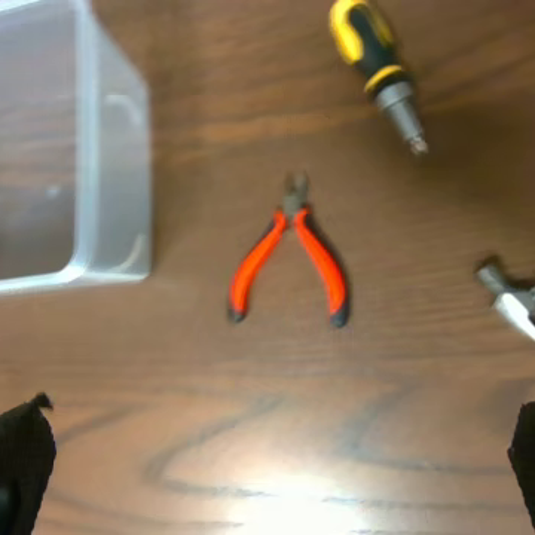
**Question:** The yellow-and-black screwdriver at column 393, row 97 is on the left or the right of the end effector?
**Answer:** Right

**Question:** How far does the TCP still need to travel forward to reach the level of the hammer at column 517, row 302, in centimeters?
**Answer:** Approx. 18.4 centimeters

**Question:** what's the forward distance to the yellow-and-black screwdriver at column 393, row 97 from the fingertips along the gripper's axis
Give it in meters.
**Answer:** Approx. 0.261 meters

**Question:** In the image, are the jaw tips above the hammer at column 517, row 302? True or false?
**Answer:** False

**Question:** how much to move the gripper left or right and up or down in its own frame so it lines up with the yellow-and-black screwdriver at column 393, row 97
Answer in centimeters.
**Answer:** Right: 7.3 centimeters / up: 4.1 centimeters

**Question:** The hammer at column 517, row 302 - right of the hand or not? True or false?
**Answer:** True

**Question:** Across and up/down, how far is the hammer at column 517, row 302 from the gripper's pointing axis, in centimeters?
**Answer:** Right: 14.3 centimeters / down: 6.9 centimeters

